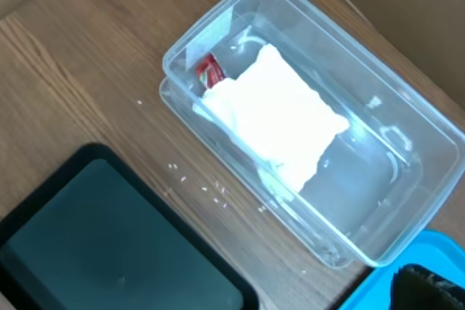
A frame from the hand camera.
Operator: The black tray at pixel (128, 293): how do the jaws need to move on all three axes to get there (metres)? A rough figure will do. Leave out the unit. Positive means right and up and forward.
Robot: (-0.07, -0.30, +0.28)
